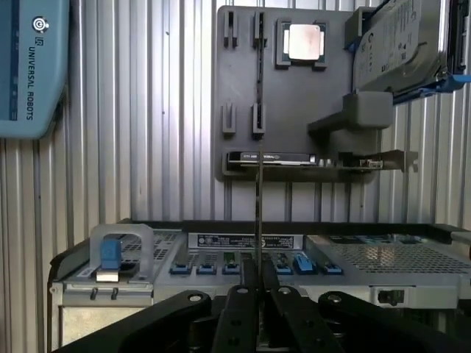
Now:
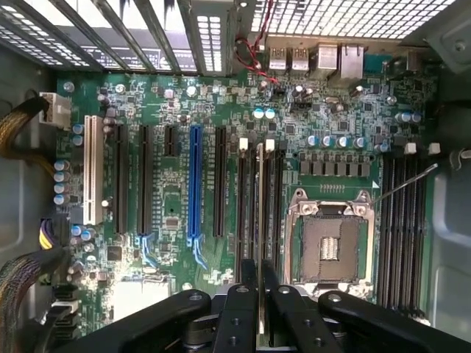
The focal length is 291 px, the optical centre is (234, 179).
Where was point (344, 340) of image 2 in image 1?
on the gripper
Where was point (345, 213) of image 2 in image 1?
hidden
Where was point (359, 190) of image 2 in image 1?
hidden
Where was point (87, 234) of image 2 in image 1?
out of view
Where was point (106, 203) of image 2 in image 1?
hidden
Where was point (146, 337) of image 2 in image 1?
on the gripper
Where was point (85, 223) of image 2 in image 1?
out of view
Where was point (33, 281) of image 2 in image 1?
out of view
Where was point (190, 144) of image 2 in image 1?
hidden
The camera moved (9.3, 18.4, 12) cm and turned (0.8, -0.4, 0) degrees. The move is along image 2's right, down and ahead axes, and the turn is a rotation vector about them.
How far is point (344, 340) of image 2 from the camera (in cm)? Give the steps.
Match in image 1: it moves with the camera, so can't triangulate
Depth by eye ≈ 9.4 cm
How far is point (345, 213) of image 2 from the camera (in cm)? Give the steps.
Match in image 1: hidden, so can't triangulate
Depth by eye ≈ 24.8 cm
